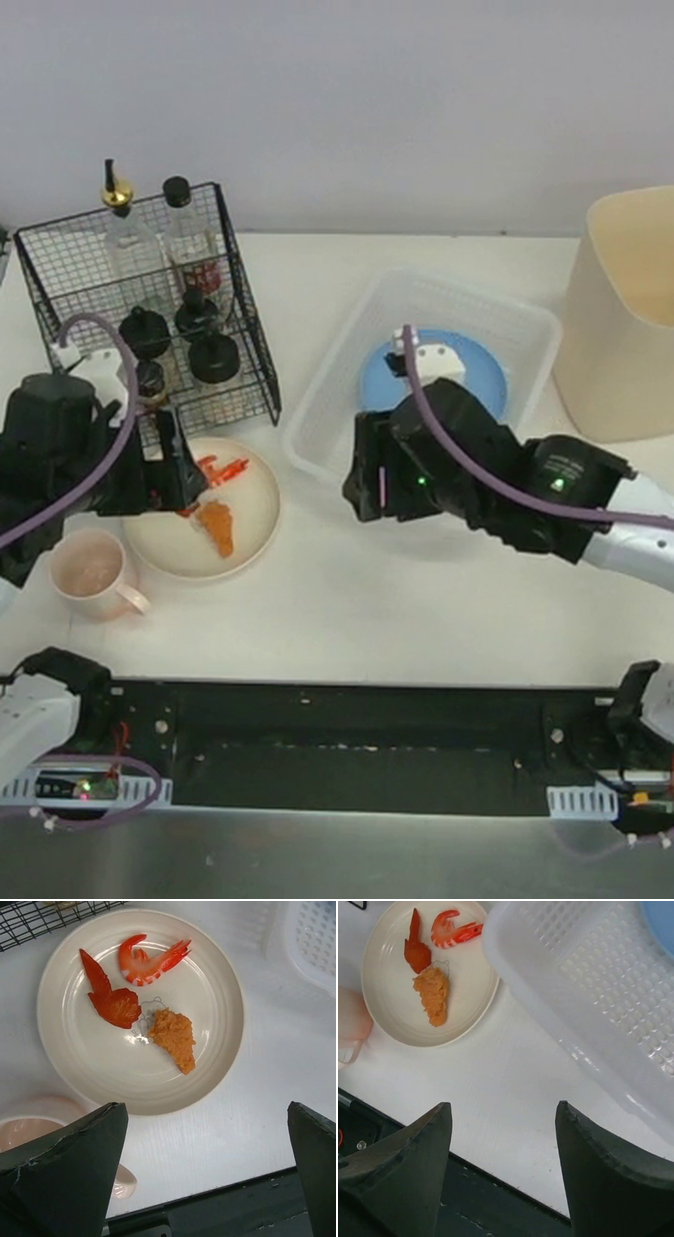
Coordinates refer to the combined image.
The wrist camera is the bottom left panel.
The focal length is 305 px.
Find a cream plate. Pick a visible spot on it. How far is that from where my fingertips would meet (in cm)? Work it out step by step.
Where the fingertips would meet: pixel (205, 1110), depth: about 14.9 cm
Cream plate: pixel (83, 1055), depth: about 30.2 cm
Ahead = object depth - fingertip depth = 30.2 - 14.9 = 15.3 cm
Right of the fingertips: about -12.3 cm
Down from the fingertips: about -3.6 cm
Straight-line distance = sqrt(ahead^2 + right^2 + down^2) = sqrt(15.3^2 + (-12.3)^2 + (-3.6)^2) = 20.0 cm
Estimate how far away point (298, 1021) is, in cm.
37.3
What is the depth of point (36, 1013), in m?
0.27
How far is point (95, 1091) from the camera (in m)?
0.30
